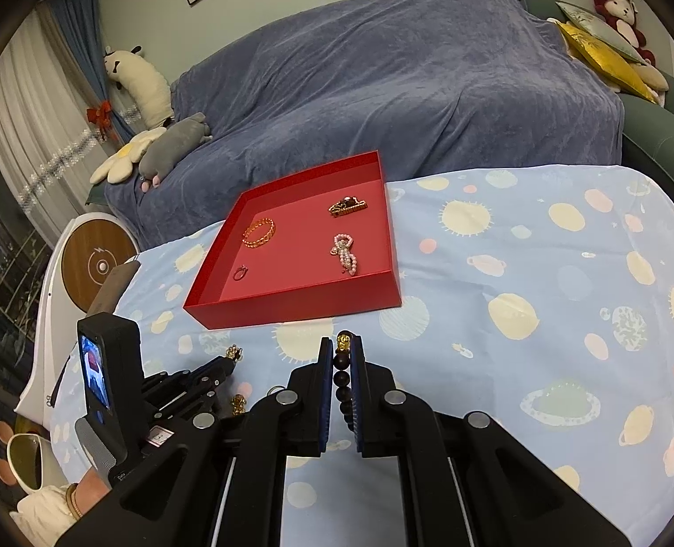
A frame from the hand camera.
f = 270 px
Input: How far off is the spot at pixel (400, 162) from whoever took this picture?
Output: I'd say 733 millimetres.
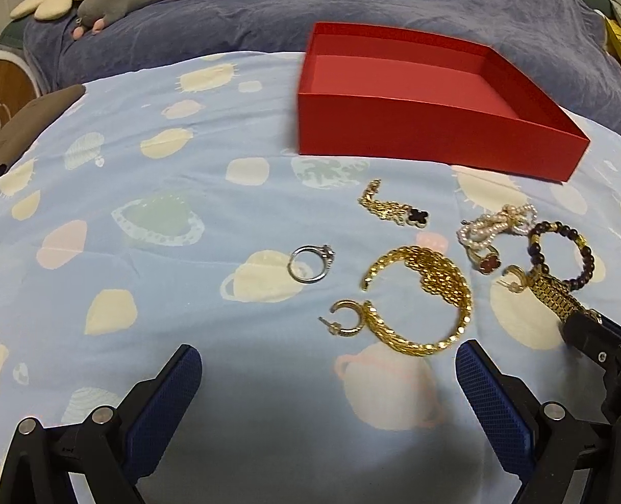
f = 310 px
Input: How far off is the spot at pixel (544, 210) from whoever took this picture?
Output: I'd say 194 millimetres.
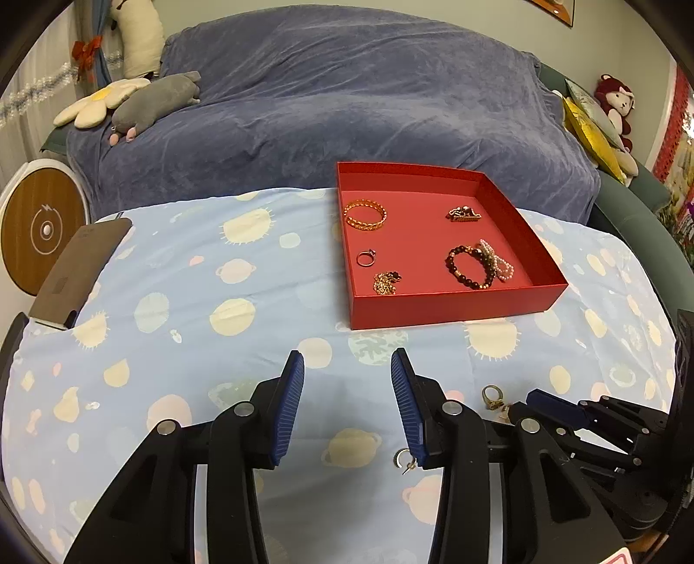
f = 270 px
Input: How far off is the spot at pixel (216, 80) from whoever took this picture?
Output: I'd say 846 millimetres.
